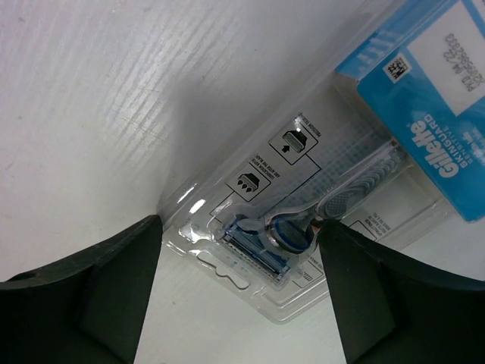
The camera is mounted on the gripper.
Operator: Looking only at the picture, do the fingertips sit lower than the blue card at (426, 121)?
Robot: Yes.
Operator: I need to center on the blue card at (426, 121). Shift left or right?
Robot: Right.
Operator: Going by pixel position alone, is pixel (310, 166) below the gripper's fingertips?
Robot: No.
